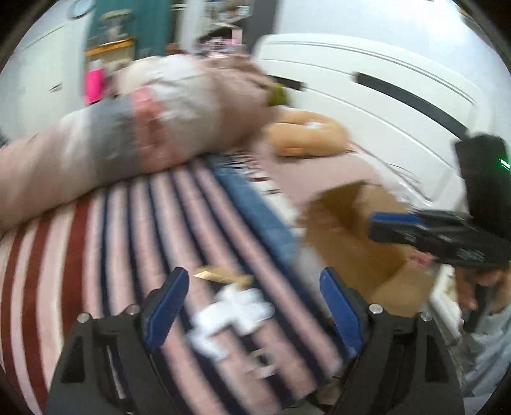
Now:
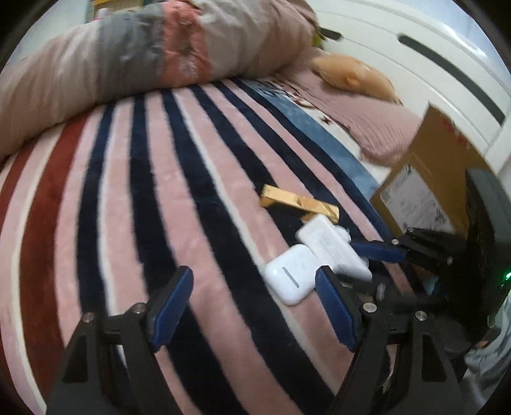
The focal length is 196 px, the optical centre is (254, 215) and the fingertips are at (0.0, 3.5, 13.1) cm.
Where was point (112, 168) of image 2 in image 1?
[113, 251]
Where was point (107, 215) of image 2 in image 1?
[113, 285]
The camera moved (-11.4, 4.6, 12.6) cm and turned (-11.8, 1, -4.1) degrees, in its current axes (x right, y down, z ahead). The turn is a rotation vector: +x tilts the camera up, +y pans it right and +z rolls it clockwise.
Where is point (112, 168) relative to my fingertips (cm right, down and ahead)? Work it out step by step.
Same point in image 1: (113, 251)
Lens distortion: too large to triangulate
Estimated depth: about 20.0 cm
Right of the camera: about -18.5 cm
Down from the camera: about -6.2 cm
Offset = (right, down, depth) - fingertips = (-18.5, -6.2, 20.0) - (0.0, 3.5, 13.1) = (-18.5, -9.7, 6.9) cm
Between the fingers? no
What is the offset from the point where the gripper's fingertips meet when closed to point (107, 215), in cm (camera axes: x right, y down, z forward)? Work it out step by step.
Same point in image 1: (113, 285)
Lens distortion: too large to triangulate
Estimated depth: about 16.1 cm
Right of the camera: about -15.2 cm
Down from the camera: about 0.0 cm
Offset = (right, down, depth) - fingertips = (-15.2, 0.0, 16.1) - (0.0, 3.5, 13.1) = (-15.2, -3.5, 3.0) cm
Between the fingers? no
